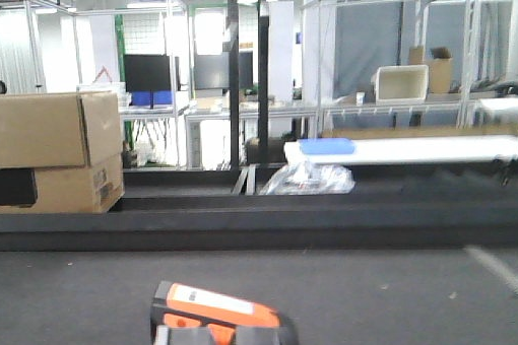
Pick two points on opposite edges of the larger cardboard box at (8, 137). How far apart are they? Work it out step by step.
Actual size ≈ 23.0 cm
Endpoints: (8, 96), (10, 212)
Size in the image = sqrt((10 - 8)^2 + (212 - 96)^2) = 116 px
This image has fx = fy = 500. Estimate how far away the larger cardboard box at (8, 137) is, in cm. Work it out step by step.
Depth = focal length * actual size / size in the image = 500 * 23.0 / 116 = 99.1 cm
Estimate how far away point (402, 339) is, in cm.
62.9
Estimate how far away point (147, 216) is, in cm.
97.2
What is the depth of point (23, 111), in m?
0.953
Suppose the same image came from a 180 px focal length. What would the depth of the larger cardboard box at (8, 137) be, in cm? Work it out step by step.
Depth = focal length * actual size / size in the image = 180 * 23.0 / 116 = 35.7 cm
